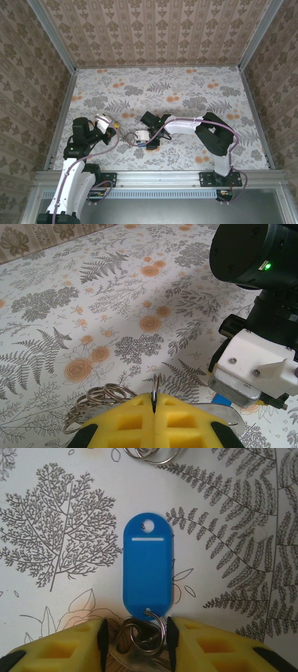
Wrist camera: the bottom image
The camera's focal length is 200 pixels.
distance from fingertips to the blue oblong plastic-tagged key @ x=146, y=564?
approximately 30 mm

